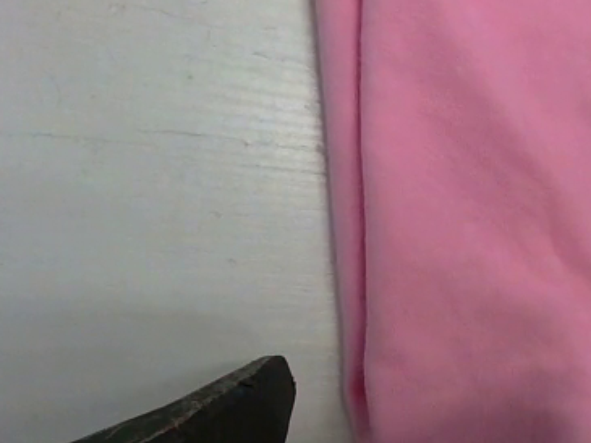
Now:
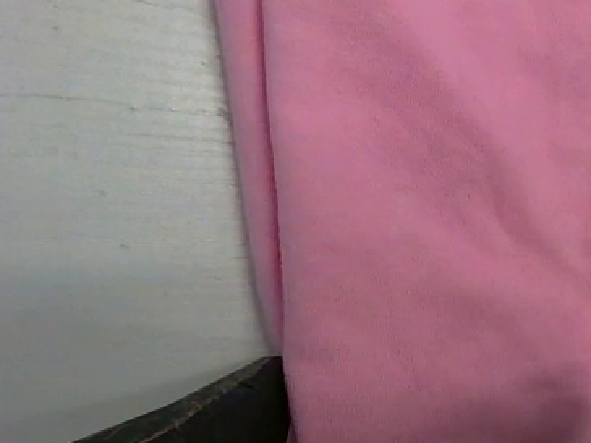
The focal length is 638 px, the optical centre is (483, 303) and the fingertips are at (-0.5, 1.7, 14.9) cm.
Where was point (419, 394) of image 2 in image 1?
[478, 399]
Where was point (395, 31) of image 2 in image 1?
[471, 82]
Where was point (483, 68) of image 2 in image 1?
[545, 114]
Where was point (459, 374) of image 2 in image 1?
[513, 382]
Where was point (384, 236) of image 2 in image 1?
[454, 258]
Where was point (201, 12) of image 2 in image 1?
[307, 63]
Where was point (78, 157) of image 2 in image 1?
[199, 184]
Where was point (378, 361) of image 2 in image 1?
[444, 368]
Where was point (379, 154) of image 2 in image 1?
[453, 187]
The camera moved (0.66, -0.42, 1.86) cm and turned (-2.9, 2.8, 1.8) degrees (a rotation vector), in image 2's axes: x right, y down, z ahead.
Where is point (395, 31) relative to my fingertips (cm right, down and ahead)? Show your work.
Match in image 1: (471, 82)
Lens distortion: small
With the camera's turn undone = (471, 82) rotated by (2.9, -2.8, -1.8) degrees = (432, 46)
Parallax in x = 432 - 395 = 37 px
Pixels from centre = 432 - 483 = -51 px
Depth = (focal length · move right - pixels from centre · move ahead) / parallax = (638 · 0.66 - (-51) · 1.86) / 37 = (421.08 - (-94.86)) / 37 = 515.94 / 37 = 13.9 cm
Right of the camera = (x - centre x) · depth / focal length = (395 - 483) · 13.9 / 638 = -1.9 cm
Down from the camera = (y - centre y) · depth / focal length = (31 - 303) · 13.9 / 638 = -5.9 cm
Offset = (right, down, depth) - fingertips = (-1.9, -5.9, 13.9) - (-0.5, 1.7, 14.9) = (-1.4, -7.6, -1.0) cm
Is that point where the fingertips would close? no
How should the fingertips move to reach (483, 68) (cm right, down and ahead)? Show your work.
Match in image 1: (545, 114)
Lens distortion: small
With the camera's turn undone = (545, 114) rotated by (2.9, -2.8, -1.8) degrees = (508, 78)
Parallax in x = 508 - 483 = 25 px
Pixels from centre = 508 - 483 = 25 px
Depth = (focal length · move right - pixels from centre · move ahead) / parallax = (638 · 0.66 - 25 · 1.86) / 25 = (421.08 - 46.5) / 25 = 374.58 / 25 = 15.0 cm
Right of the camera = (x - centre x) · depth / focal length = (483 - 483) · 15.0 / 638 = 0.0 cm
Down from the camera = (y - centre y) · depth / focal length = (68 - 303) · 15.0 / 638 = -5.5 cm
Offset = (right, down, depth) - fingertips = (0.0, -5.5, 15.0) - (-0.5, 1.7, 14.9) = (0.5, -7.2, 0.1) cm
Is that point where the fingertips would close? no
